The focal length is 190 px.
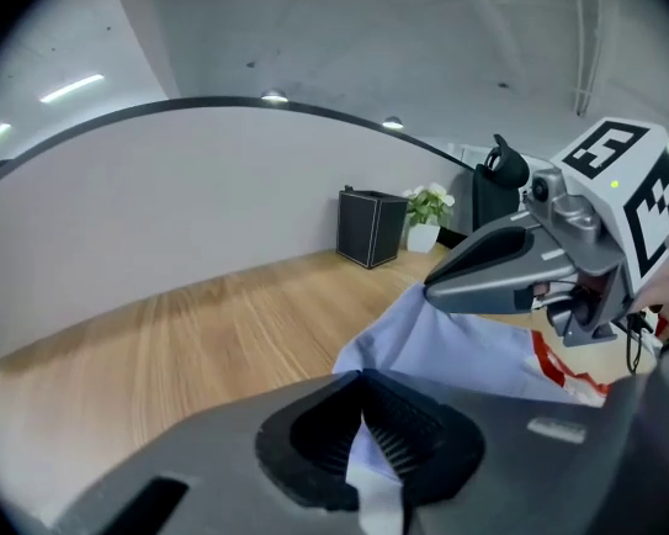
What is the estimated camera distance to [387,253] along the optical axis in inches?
12.96

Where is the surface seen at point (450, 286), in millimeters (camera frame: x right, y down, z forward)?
(84, 13, 120)

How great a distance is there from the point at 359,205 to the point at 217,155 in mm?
214

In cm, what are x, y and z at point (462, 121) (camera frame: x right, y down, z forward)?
(304.5, -374.2, 334.4)

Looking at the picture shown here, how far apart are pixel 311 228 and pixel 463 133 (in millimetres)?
5843

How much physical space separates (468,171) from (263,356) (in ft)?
2.765

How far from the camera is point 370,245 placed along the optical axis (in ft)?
0.971

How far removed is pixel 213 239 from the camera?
25.1 centimetres

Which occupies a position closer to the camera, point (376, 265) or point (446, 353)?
point (446, 353)

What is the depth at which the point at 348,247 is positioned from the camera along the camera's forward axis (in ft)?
1.112

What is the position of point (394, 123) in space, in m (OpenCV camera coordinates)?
(1.434, -3.708, 3.978)

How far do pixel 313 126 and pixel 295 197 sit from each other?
0.116 meters

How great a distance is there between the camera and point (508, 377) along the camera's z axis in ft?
0.401

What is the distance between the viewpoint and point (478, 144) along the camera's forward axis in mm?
3558

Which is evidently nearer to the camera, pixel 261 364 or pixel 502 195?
pixel 261 364

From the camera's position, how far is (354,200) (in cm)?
29.4

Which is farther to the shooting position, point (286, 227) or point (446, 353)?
point (286, 227)

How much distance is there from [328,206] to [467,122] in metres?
5.629

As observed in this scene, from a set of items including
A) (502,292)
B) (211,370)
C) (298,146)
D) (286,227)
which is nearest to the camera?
(502,292)

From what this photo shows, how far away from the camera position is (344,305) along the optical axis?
0.764 feet

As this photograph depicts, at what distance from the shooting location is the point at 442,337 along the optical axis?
0.164 metres

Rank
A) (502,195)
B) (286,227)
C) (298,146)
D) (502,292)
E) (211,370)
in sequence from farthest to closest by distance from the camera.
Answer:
(502,195)
(286,227)
(298,146)
(211,370)
(502,292)

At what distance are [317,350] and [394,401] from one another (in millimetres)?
113
